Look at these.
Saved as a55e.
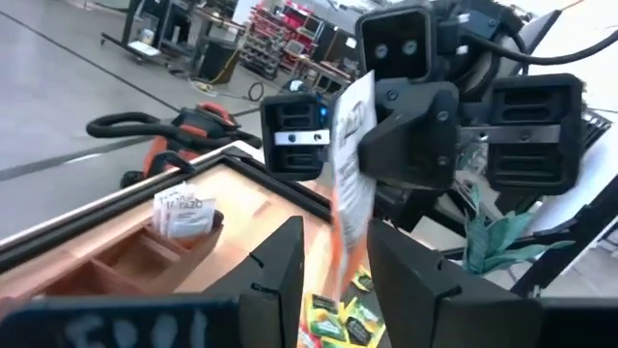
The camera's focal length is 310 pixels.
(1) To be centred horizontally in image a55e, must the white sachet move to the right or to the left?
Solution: right
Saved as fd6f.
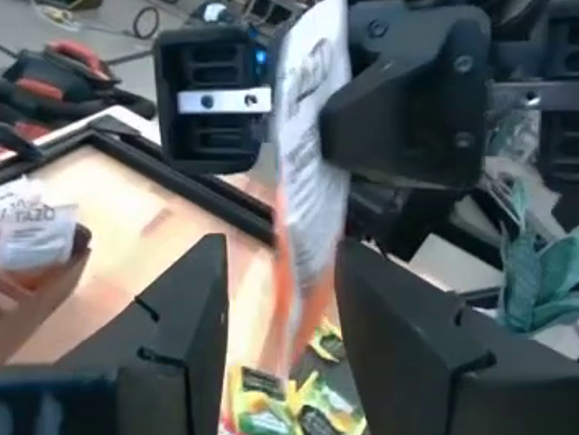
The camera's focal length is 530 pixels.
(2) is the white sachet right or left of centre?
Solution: left
